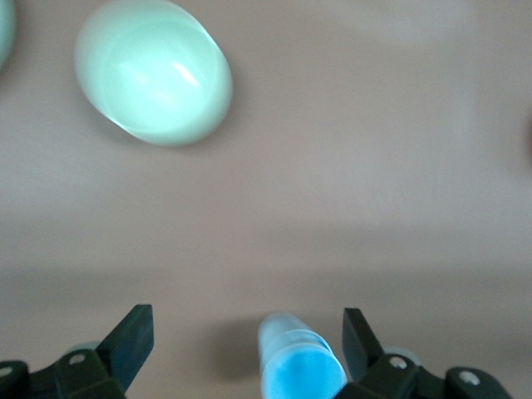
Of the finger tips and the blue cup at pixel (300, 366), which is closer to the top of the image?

the finger tips

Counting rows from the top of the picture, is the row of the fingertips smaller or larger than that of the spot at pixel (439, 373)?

smaller

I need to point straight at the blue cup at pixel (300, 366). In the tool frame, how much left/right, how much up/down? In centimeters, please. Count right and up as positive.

[4.0, -10.0]

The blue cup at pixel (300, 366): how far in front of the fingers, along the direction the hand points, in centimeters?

12.4

